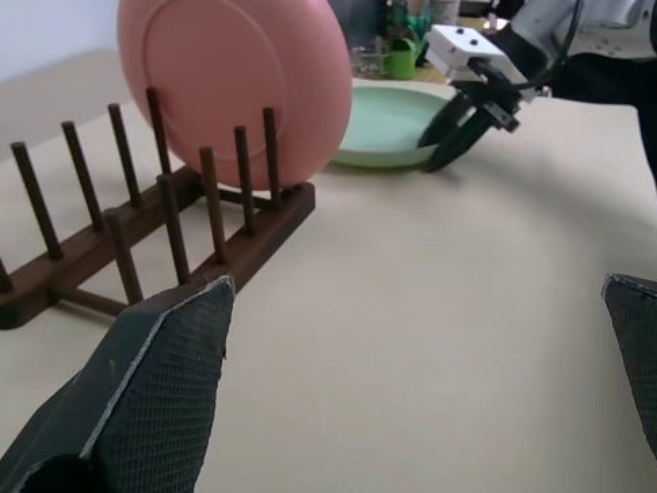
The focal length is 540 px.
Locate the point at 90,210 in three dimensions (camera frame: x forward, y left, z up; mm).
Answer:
(376, 162, 25)

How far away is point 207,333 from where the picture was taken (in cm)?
9.1

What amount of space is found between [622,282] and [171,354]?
0.076 metres

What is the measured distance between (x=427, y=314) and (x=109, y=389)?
0.911 feet

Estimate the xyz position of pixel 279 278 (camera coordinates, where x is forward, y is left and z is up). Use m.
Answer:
(0.364, 0.032, -0.022)

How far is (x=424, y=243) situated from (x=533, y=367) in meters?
0.135

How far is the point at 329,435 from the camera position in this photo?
254mm

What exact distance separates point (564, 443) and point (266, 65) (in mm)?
283

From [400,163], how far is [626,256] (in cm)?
20.5

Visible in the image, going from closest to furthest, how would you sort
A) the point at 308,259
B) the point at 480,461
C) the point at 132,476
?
the point at 132,476, the point at 480,461, the point at 308,259

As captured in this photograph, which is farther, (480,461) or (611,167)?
(611,167)

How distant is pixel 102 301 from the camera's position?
33.0cm

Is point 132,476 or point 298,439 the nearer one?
point 132,476

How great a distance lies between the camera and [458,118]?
490 mm

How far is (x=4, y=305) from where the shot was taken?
0.324 m

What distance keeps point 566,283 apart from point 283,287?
19.1 cm

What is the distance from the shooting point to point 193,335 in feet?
0.278

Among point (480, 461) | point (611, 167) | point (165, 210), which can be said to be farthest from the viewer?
point (611, 167)

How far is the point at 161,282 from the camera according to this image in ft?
1.203

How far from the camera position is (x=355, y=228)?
41.4 centimetres

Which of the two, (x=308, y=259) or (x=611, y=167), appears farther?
(x=611, y=167)

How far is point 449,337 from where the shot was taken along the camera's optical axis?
12.15 inches

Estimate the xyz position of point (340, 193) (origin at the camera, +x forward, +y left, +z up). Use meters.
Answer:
(0.463, -0.011, 0.046)
